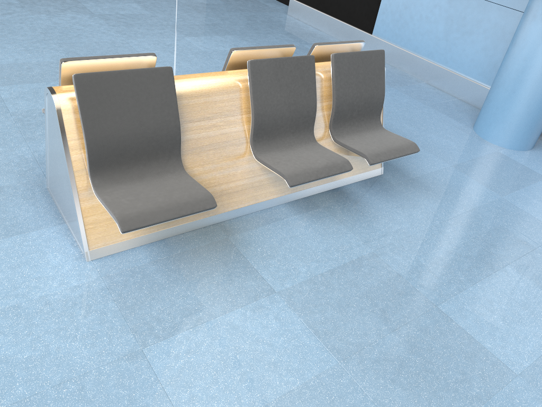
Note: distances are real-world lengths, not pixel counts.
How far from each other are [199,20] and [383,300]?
5.14 m

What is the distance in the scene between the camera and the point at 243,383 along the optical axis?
6.54 ft

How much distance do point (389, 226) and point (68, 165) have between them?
1.99 metres

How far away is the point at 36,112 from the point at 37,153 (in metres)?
0.63

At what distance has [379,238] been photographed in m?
2.98

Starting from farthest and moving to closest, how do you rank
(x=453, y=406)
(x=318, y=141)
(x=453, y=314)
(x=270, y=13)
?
(x=270, y=13) → (x=318, y=141) → (x=453, y=314) → (x=453, y=406)

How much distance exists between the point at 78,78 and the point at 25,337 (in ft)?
3.82

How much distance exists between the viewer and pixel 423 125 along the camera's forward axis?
4.60 meters

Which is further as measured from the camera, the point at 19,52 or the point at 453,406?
the point at 19,52

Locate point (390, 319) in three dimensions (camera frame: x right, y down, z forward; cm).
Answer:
(62, 60, 243)

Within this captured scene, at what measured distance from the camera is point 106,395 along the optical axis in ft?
6.09

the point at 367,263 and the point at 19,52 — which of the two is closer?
the point at 367,263

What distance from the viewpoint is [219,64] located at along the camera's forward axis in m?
5.10

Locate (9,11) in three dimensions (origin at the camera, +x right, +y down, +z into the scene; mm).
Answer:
(-3046, -2233, 5463)

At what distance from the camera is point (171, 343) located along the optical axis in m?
2.10

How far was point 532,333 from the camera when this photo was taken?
8.21ft

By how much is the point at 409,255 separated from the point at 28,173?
8.01 feet

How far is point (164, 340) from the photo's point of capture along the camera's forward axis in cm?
211

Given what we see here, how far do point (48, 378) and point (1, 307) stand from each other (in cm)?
47

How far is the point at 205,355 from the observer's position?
2.08 m

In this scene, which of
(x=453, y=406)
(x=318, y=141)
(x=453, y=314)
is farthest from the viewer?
(x=318, y=141)

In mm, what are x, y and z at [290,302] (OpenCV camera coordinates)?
(99, 508, 2416)
